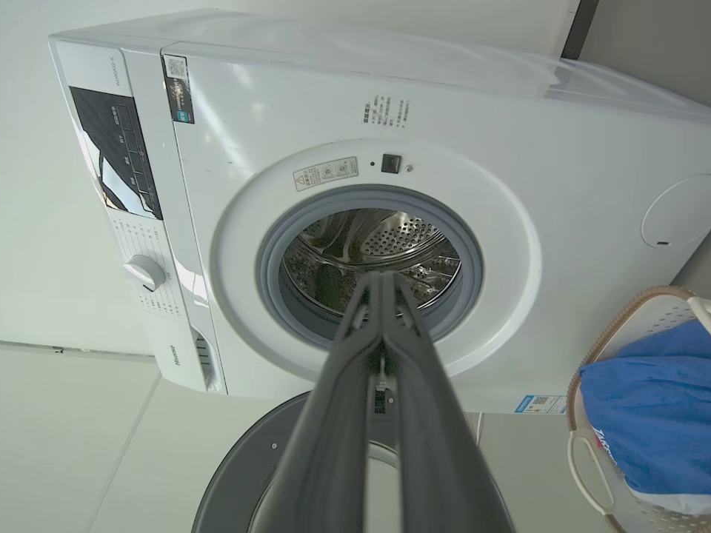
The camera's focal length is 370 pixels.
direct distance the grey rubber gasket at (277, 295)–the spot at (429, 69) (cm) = 38.7
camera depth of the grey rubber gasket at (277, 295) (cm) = 58.9
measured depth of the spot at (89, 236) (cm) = 121.2
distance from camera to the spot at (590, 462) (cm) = 51.6
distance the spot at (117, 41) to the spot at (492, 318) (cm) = 60.9
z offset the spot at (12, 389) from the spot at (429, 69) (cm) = 99.8
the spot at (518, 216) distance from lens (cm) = 47.6
